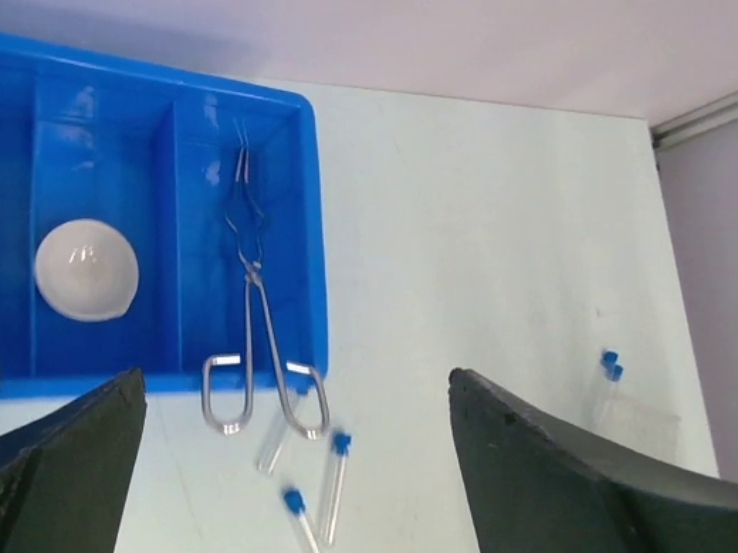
The horizontal direction the blue bin at pixel (77, 133) must move in the image to reach the blue cap at pixel (291, 495) is right.
If the robot picked up the white round dish at pixel (87, 268), it would carry it to the blue cap at pixel (291, 495) by moving it to the right in the frame.
In image terms, the vertical direction the white round dish at pixel (87, 268) must move to reach the blue cap at pixel (291, 495) is down.
In image terms, the vertical direction the blue bin at pixel (77, 133) must move to reach the blue cap at pixel (291, 495) is down.
